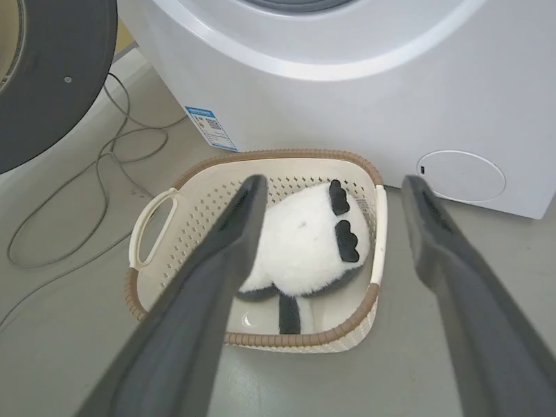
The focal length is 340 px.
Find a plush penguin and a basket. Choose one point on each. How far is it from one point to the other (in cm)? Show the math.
Plush penguin: pixel (315, 244), depth: about 41.0 cm
Basket: pixel (296, 170), depth: about 48.5 cm
Gap across the image: about 9.3 cm
Depth gap = 48.5 - 41.0 = 7.5 cm
Distance = sqrt(gap across the image^2 + depth gap^2) = sqrt(9.3^2 + 7.5^2) = 11.9 cm
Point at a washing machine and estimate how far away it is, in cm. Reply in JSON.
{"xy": [407, 41], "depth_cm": 35.1}
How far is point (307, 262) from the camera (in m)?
0.409
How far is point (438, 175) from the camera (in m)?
0.470
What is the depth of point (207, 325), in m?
0.066
